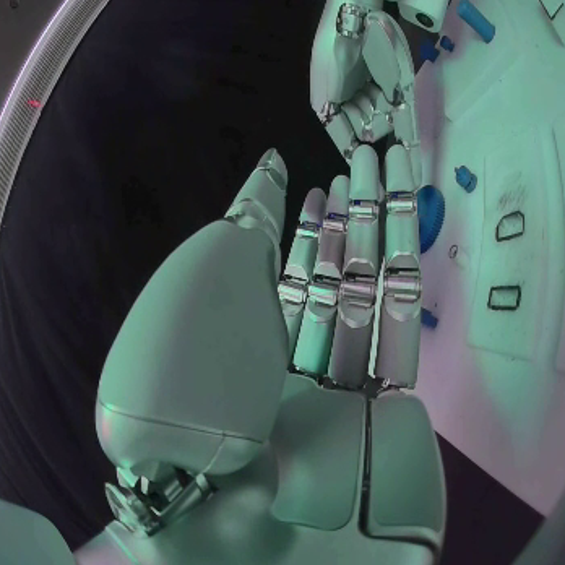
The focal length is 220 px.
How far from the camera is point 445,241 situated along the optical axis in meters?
0.188

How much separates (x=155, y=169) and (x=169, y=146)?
81 millimetres

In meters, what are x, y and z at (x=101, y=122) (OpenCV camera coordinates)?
(-0.715, -0.497, 0.594)

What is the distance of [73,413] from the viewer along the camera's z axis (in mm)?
602

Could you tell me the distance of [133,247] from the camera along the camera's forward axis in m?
0.628

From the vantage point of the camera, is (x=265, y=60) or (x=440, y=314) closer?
(x=440, y=314)

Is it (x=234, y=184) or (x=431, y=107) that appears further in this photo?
(x=234, y=184)

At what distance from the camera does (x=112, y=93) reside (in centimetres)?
59.3

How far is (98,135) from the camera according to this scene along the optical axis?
23.42 inches

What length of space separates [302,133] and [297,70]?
0.711 feet

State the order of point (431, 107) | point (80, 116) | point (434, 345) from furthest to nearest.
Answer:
point (80, 116)
point (431, 107)
point (434, 345)

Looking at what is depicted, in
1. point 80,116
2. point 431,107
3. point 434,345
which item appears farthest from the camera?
point 80,116

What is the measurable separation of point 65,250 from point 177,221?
50.8 centimetres

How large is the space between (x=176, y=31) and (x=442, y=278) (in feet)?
3.587

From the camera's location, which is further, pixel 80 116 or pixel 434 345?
pixel 80 116

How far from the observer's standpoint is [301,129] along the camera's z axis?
0.664m

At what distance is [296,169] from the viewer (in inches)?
26.34

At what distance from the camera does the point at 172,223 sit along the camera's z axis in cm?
64.0

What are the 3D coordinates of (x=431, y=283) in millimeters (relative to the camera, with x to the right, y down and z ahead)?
(147, 5, 197)

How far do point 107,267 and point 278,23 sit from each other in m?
1.002

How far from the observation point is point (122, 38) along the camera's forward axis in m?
0.581

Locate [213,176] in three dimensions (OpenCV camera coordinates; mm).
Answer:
(-215, -268, 646)

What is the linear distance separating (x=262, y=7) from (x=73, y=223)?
3.474 ft
